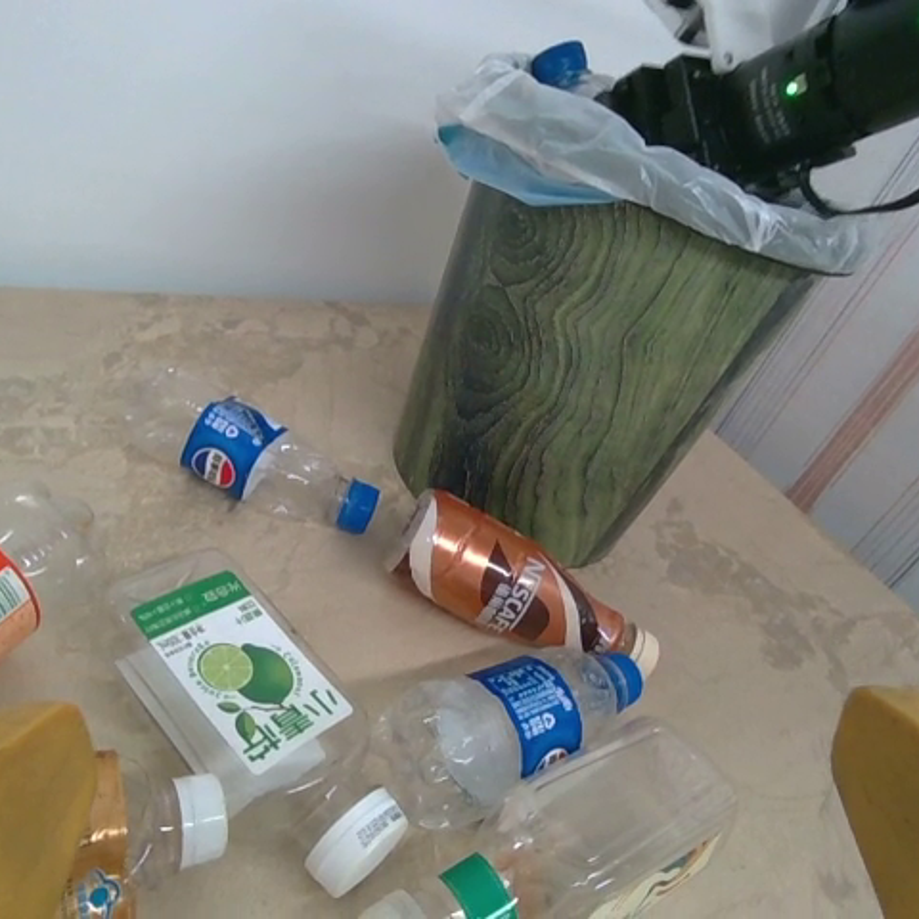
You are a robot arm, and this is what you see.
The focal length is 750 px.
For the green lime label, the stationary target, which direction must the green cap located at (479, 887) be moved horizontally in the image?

Left

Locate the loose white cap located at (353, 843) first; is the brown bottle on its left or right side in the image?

Right

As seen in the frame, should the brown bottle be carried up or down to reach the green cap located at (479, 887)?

Down

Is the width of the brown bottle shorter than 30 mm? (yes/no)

No

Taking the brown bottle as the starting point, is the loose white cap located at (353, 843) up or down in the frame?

Down

